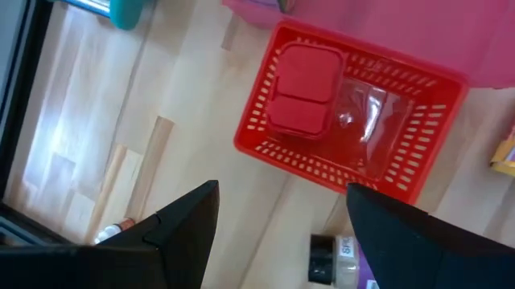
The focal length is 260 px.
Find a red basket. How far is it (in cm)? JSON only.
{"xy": [402, 152], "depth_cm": 23.2}
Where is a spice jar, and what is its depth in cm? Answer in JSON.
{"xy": [334, 258], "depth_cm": 22.8}
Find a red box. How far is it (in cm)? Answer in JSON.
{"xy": [302, 90], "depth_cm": 18.3}
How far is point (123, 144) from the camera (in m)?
0.314
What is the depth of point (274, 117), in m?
0.189
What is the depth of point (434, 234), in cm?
6.3
